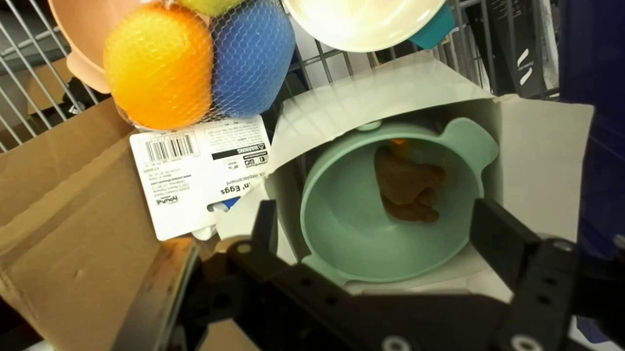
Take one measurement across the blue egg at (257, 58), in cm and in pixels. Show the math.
Real size ~ 5.6 cm
Edges: (214, 58), (291, 58)
Size in the image = 291 - 214 = 77 px
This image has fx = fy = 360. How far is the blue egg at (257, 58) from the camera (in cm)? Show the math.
Distance from the camera = focal length * real size / size in the image = 360 * 5.6 / 77 = 26.2 cm
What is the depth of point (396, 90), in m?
0.249
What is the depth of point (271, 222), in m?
0.135
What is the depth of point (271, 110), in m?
0.325
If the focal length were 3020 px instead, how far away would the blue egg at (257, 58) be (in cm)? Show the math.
Distance from the camera = focal length * real size / size in the image = 3020 * 5.6 / 77 = 219.6 cm
